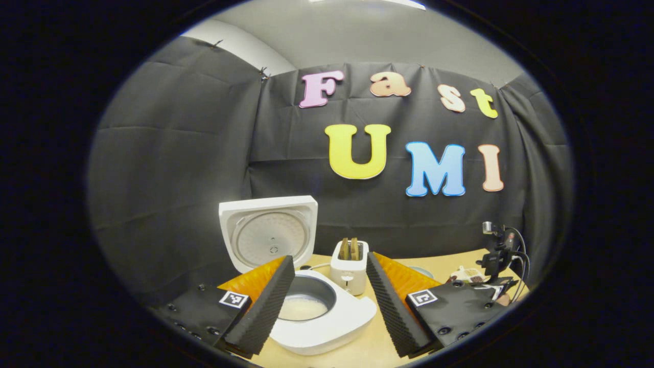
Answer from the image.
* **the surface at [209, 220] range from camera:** 67.2 cm
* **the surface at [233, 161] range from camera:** 83.4 cm
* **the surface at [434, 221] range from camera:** 74.2 cm
